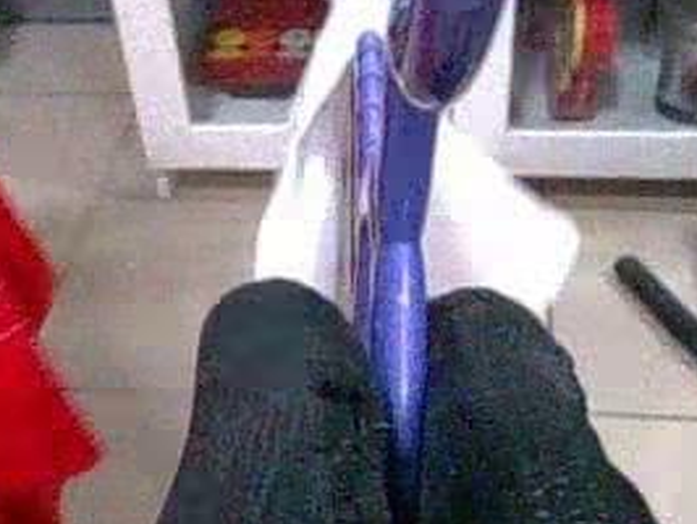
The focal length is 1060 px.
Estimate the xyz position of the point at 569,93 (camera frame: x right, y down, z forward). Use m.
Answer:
(0.228, -0.175, 1.103)

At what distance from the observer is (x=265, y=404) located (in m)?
0.071

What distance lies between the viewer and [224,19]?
3.883 feet

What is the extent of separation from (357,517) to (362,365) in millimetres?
17

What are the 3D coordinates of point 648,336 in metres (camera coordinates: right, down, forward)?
(0.291, 0.073, 1.042)

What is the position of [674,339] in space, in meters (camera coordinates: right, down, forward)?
(0.315, 0.076, 1.039)

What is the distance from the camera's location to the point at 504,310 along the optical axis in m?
0.087

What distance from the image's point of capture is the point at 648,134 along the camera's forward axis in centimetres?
110.0

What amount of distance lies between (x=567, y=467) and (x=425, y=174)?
28 millimetres

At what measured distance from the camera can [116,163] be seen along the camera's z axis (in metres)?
1.266

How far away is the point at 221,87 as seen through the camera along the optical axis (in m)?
1.183

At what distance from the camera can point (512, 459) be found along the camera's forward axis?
2.71 inches

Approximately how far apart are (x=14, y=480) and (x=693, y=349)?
0.817 m

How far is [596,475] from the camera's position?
0.068 m

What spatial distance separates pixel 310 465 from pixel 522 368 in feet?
0.065

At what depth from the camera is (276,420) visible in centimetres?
7.0

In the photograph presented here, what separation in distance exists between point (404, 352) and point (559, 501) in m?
0.022
